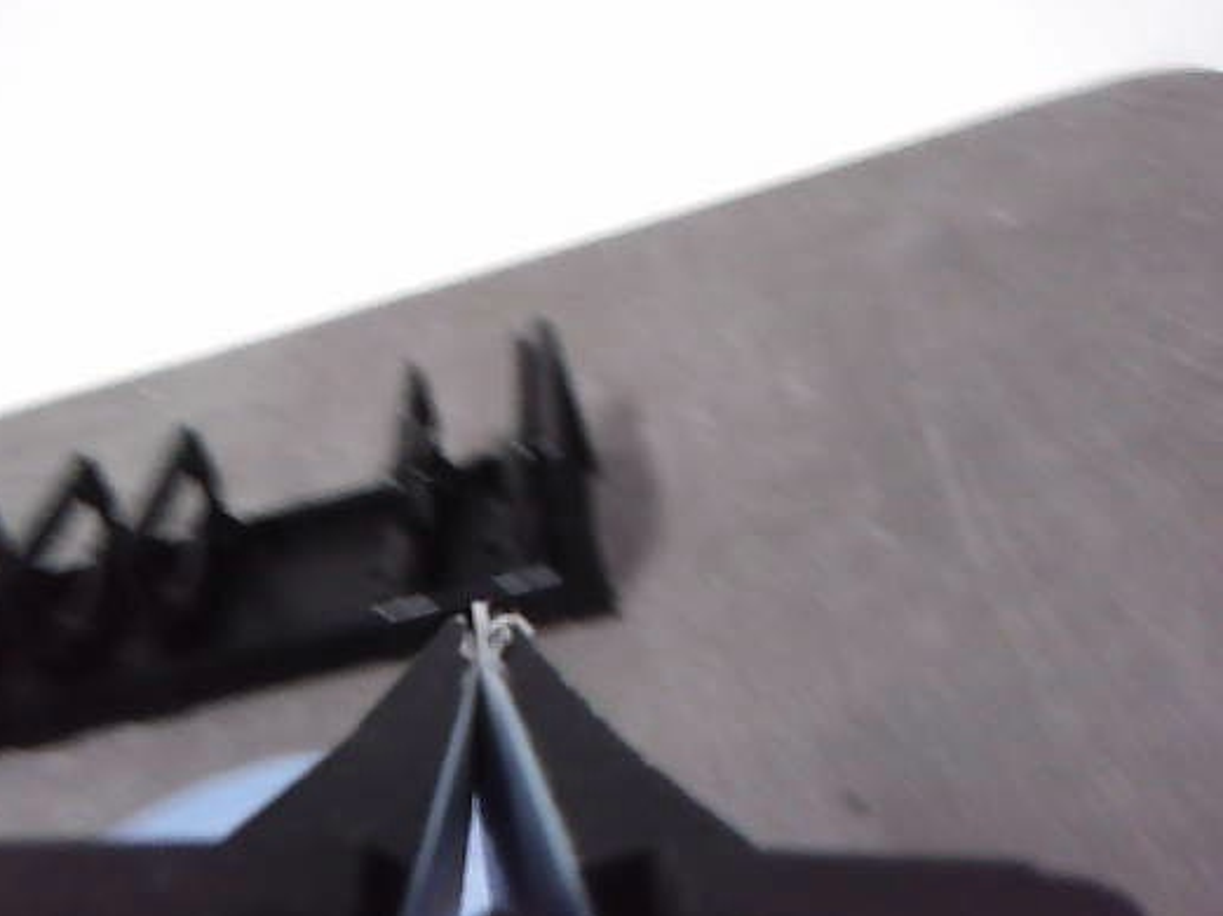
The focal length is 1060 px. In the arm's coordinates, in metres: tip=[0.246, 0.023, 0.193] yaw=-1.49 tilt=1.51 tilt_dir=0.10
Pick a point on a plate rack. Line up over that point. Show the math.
Plate rack: pixel (170, 586)
Going straight down, the gripper lands: below the picture
Error right in the picture ≈ -0.182 m
Error up in the picture ≈ 0.286 m
Picture right, in the arm's axes = (cos(yaw), sin(yaw)) = (cos(-1.49), sin(-1.49)) = (0.081, -0.997)
Picture up, in the arm's axes = (-sin(yaw), cos(yaw)) = (0.997, 0.081)
Move = error right · picture right + error up · picture up = -0.182 · (0.081, -0.997) + 0.286 · (0.997, 0.081) = (0.270, 0.205) m
Goal = tip + move = (0.246, 0.023) + (0.270, 0.205) = (0.516, 0.228) m
Distance to move = √(0.270² + 0.205²) = 0.339 m
Lined up before the move (within 0.02 m)? 0.339 ≥ 0.02, so no
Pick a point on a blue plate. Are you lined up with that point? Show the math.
Blue plate: pixel (226, 802)
Going straight down, the gripper lands: below the picture
Error right in the picture ≈ -0.145 m
Error up in the picture ≈ 0.181 m
Picture right, in the arm's axes = (cos(yaw), sin(yaw)) = (cos(-1.49), sin(-1.49)) = (0.081, -0.997)
Picture up, in the arm's axes = (-sin(yaw), cos(yaw)) = (0.997, 0.081)
Move = error right · picture right + error up · picture up = -0.145 · (0.081, -0.997) + 0.181 · (0.997, 0.081) = (0.169, 0.159) m
Goal = tip + move = (0.246, 0.023) + (0.169, 0.159) = (0.415, 0.182) m
Distance to move = √(0.169² + 0.159²) = 0.232 m
Lined up (within 0.02 m)? 0.232 ≥ 0.02, so no
